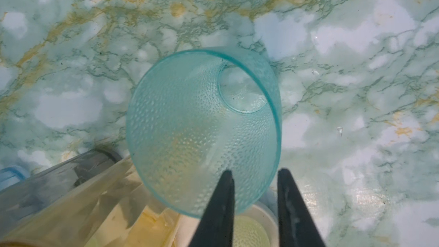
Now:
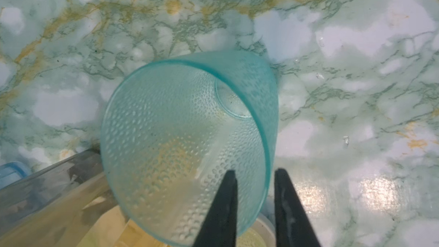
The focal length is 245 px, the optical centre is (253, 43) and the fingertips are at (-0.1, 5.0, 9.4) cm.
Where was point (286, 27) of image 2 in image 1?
[283, 27]
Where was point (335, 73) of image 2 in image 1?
[329, 69]
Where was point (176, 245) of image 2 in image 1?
[197, 216]
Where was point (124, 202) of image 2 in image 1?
[147, 180]
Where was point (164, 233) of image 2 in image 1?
[185, 207]
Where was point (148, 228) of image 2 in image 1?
[169, 203]
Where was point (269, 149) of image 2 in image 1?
[279, 132]
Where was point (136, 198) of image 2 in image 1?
[157, 178]
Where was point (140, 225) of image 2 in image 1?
[162, 202]
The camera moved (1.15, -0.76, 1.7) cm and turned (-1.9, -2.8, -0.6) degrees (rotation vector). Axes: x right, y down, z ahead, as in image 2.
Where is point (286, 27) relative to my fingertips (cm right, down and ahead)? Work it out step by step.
In image 1: (283, 27)
Lens distortion: small
Without the rotation = (283, 27) rotated by (1.9, 2.8, 0.6) degrees = (296, 19)
Disparity in x = 296 - 286 = 10 px
Pixels from centre = 296 - 253 = 43 px
Depth = (focal length · move right - pixels from centre · move ahead) / disparity = (245 · 1.15 - 43 · 1.7) / 10 = (281.75 - 73.1) / 10 = 208.65 / 10 = 20.9 cm
Right of the camera = (x - centre x) · depth / focal length = (286 - 253) · 20.9 / 245 = 2.8 cm
Down from the camera = (y - centre y) · depth / focal length = (27 - 43) · 20.9 / 245 = -1.4 cm
From the fingertips = (right, down, depth) - fingertips = (2.8, -1.4, 20.9) - (-0.1, 5.0, 9.4) = (2.9, -6.4, 11.5) cm
Between the fingers? no
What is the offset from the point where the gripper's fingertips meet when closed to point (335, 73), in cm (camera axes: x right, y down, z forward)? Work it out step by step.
In image 1: (329, 69)
Lens distortion: small
Without the rotation = (329, 69) rotated by (1.9, 2.8, 0.6) degrees = (342, 62)
Disparity in y = 62 - 73 = -11 px
Pixels from centre = 62 - 43 = 19 px
Depth = (focal length · move down - pixels from centre · move ahead) / disparity = (245 · (-0.76) - 19 · 1.7) / (-11) = (-186.2 - 32.3) / (-11) = -218.5 / (-11) = 19.9 cm
Right of the camera = (x - centre x) · depth / focal length = (335 - 253) · 19.9 / 245 = 6.7 cm
Down from the camera = (y - centre y) · depth / focal length = (73 - 43) · 19.9 / 245 = 2.4 cm
From the fingertips = (right, down, depth) - fingertips = (6.7, 2.4, 19.9) - (-0.1, 5.0, 9.4) = (6.8, -2.6, 10.5) cm
Between the fingers? no
